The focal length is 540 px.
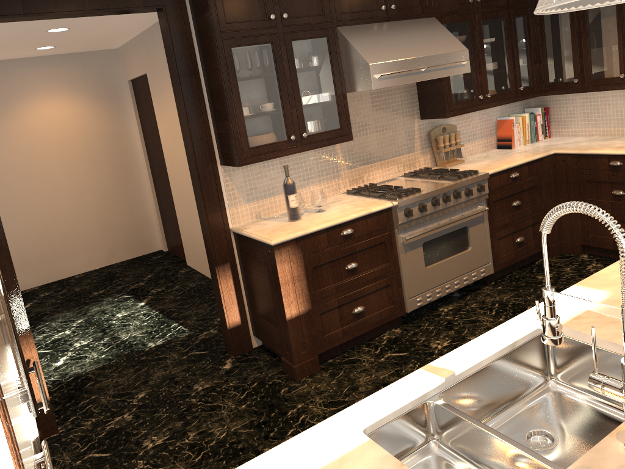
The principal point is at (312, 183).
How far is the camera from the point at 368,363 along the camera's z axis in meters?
3.40

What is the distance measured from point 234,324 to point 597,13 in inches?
146

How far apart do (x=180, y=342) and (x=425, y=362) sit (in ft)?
6.25

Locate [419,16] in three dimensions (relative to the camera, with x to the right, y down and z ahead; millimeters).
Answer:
(807, -1268, 4084)

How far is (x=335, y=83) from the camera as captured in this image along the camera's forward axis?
3.73 metres

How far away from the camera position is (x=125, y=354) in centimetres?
411

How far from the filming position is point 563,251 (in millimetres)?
4699

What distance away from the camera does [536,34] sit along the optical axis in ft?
15.7

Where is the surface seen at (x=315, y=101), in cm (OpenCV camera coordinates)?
(2, -56, 366)

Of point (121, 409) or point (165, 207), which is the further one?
point (165, 207)

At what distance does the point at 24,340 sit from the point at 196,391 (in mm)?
1060

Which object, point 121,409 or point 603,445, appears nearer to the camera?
point 603,445

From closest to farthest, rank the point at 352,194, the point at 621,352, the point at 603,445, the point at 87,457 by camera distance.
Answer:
the point at 603,445
the point at 621,352
the point at 87,457
the point at 352,194

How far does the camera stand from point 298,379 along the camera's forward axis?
3.34m

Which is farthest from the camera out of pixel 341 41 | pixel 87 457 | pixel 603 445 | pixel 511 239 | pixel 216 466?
pixel 511 239

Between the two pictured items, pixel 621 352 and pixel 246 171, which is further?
pixel 246 171

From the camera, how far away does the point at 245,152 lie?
3404 millimetres

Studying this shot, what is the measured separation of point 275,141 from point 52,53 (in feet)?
12.9

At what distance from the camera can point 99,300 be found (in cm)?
544

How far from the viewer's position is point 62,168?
6.36 meters

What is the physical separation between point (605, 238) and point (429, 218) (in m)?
1.67

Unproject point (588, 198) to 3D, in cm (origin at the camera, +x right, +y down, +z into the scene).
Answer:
(226, 12, 442)

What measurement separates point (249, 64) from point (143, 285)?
3258 millimetres
